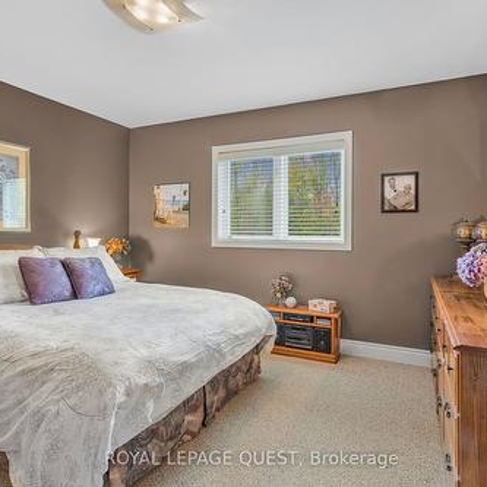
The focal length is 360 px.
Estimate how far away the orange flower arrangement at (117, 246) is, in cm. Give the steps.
Opposite edges: (104, 246), (130, 246)
Actual span ≈ 31.3 cm
Apparent span = 130 - 104 = 26 px
Distance = focal length · actual span / apparent span = 360 · 31.3 / 26 = 433.4 cm
